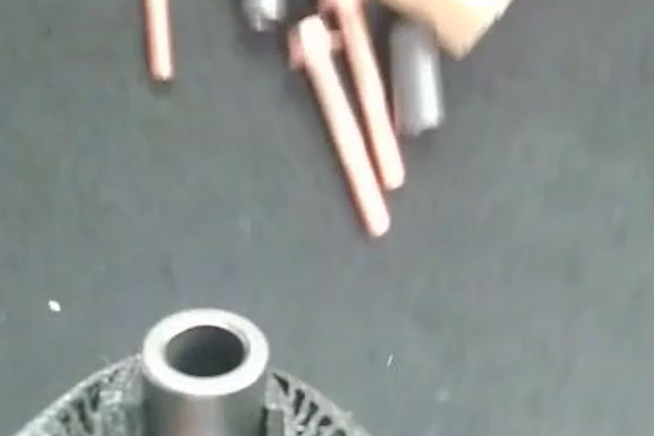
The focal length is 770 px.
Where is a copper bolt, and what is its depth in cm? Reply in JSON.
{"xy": [312, 41], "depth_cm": 26.4}
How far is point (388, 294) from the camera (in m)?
0.278
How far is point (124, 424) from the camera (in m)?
0.116
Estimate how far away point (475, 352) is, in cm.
27.6
